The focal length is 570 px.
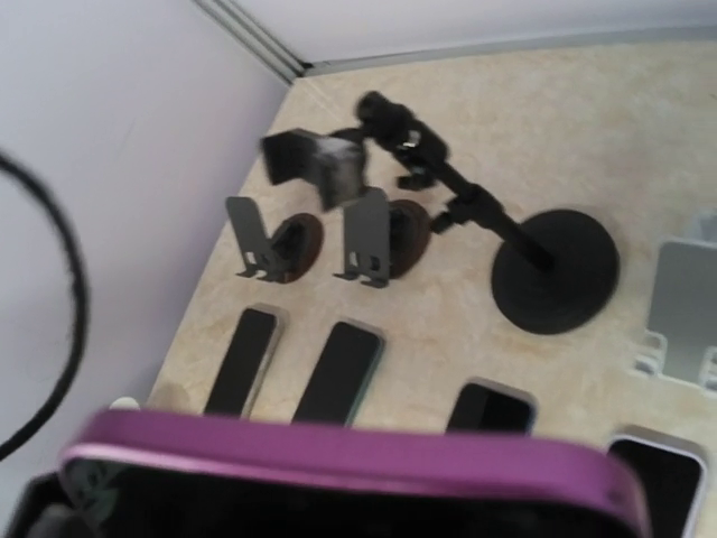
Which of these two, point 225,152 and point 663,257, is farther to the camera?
point 225,152

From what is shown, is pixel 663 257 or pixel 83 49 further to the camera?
pixel 83 49

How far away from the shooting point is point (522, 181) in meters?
0.54

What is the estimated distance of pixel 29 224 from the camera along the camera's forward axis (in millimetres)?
669

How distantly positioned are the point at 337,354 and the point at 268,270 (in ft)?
0.48

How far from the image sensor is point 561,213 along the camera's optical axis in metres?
0.48

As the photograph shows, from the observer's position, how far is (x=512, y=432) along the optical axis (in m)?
0.43

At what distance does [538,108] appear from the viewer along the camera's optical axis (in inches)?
22.00

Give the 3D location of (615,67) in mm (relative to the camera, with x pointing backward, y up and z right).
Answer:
(-518, 199, 260)

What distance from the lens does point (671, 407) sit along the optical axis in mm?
374

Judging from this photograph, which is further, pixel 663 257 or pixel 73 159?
pixel 73 159

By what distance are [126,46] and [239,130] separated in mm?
222

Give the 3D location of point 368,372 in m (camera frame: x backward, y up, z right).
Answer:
(-0.546, -0.099, 0.015)

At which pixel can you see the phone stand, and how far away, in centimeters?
(555, 269), 46.0 centimeters

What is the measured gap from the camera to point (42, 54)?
0.64 meters

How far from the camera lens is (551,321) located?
449 mm

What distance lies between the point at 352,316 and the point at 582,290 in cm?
24.5

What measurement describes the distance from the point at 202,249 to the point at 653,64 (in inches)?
25.96
